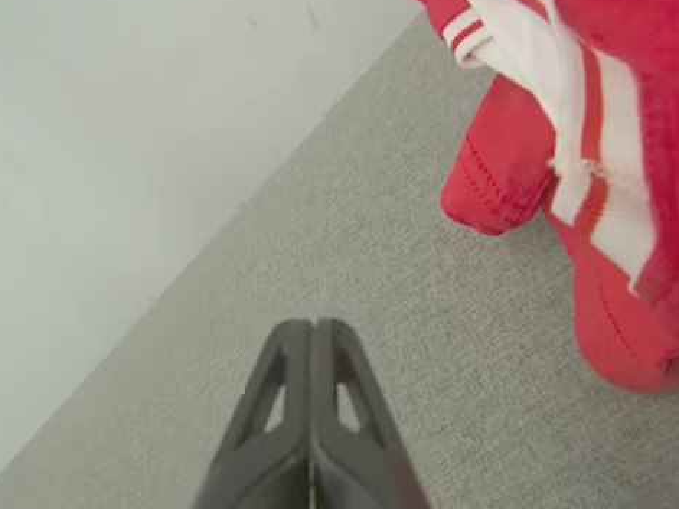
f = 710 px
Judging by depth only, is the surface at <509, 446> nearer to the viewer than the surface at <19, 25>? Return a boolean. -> True
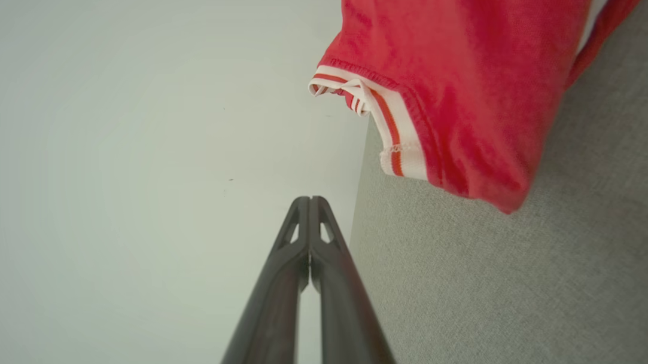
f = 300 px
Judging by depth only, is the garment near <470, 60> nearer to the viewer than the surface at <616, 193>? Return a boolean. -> True
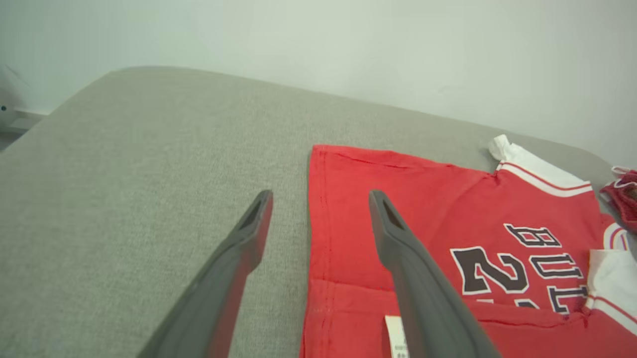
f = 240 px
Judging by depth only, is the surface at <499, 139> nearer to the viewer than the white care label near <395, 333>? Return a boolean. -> False
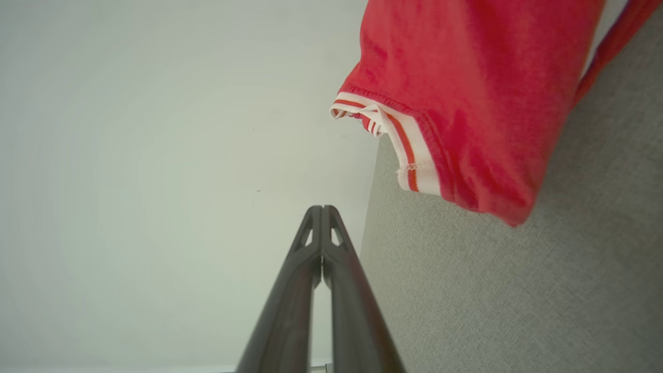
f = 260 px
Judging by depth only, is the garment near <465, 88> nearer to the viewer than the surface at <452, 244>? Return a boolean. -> True
